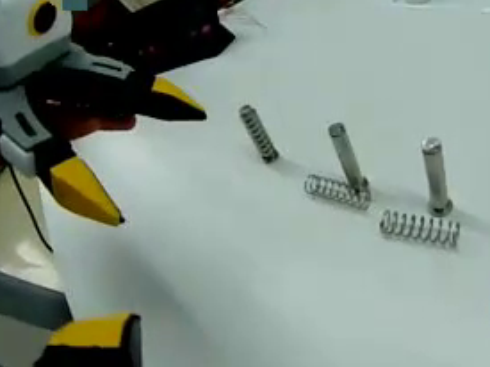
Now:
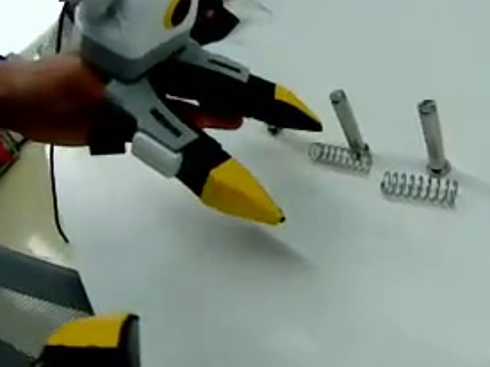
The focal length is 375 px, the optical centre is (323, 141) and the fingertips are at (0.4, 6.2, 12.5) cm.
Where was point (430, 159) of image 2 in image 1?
[432, 197]
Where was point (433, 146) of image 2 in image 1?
[436, 185]
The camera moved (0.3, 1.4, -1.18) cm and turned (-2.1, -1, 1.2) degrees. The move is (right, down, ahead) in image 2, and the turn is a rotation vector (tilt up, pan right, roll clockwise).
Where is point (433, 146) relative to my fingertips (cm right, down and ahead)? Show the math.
Same point in image 1: (436, 185)
Lens distortion: small
With the camera's turn undone = (436, 185) rotated by (2.1, 1, -1.2) degrees = (444, 169)
Parallax in y = 169 − 146 = 23 px
Pixels from centre = 169 − 141 = 28 px
Depth = (focal length × move down − pixels from centre × move ahead) ÷ parallax = (375 × 1.4 − 28 × (-1.18)) ÷ 23 = (525 − (-33.04)) ÷ 23 = 558.04 ÷ 23 = 24.3 cm
Right of the camera ≈ 7.4 cm
Down from the camera ≈ 0.3 cm
From the fingertips = (right, down, depth) − fingertips = (7.4, 0.3, 24.3) − (0.4, 6.2, 12.5) = (7.0, -5.9, 11.8) cm
Between the fingers? no
